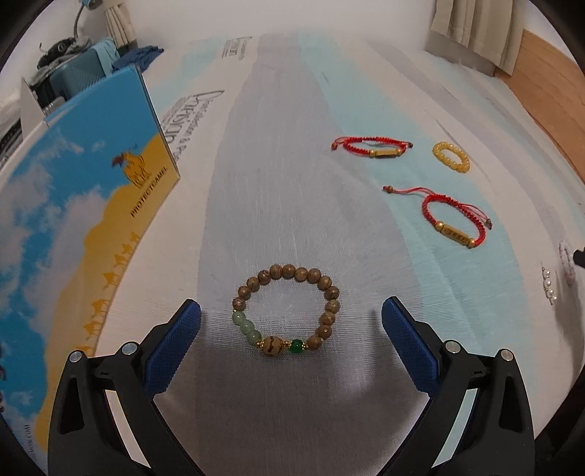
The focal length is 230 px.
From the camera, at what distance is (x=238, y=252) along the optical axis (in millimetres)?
151

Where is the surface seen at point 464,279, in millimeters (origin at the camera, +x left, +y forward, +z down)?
(-139, 139, 31)

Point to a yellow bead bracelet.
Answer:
(450, 157)

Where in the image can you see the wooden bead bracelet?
(287, 312)

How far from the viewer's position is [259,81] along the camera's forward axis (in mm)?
365

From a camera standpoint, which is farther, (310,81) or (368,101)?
(310,81)

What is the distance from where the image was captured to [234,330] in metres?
0.12

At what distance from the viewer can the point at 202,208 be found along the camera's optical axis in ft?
0.57

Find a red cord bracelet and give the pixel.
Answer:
[372,146]

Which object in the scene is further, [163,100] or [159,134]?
[163,100]

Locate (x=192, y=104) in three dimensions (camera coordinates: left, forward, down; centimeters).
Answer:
(17.4, 31.7, -24.0)

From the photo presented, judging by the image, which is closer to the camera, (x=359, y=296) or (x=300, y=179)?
(x=359, y=296)

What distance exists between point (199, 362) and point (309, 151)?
0.21m

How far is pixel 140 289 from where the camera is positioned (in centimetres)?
13.3

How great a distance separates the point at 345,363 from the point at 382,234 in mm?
96

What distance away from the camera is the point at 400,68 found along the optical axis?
497mm

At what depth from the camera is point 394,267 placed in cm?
14.6

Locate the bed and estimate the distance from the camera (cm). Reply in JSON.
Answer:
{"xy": [292, 164], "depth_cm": 20.3}

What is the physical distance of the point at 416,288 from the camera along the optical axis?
0.14m

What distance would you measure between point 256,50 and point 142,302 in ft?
2.60

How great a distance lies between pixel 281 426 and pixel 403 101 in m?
0.50
